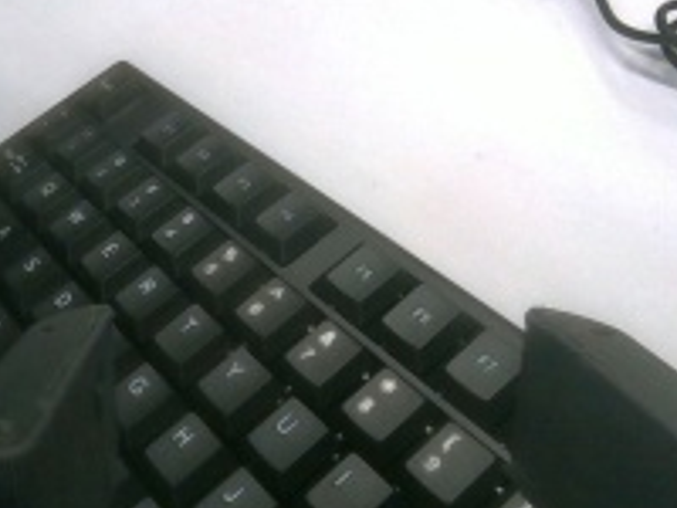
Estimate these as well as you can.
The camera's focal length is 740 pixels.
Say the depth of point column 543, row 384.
Point column 543, row 384 has a depth from the camera of 9.7cm.
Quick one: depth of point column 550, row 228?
From where the picture was taken, point column 550, row 228 is about 21.3cm away.
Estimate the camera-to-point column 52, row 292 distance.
From the lens, point column 52, row 292 is about 19.2cm away.
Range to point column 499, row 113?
The range from the camera to point column 499, row 113 is 24.5cm.
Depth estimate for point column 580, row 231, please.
Measured from the camera, point column 580, row 231 is 21.1cm away.
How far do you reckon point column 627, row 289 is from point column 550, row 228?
The 3D distance between point column 627, row 289 and point column 550, row 228 comes to 2.7cm.
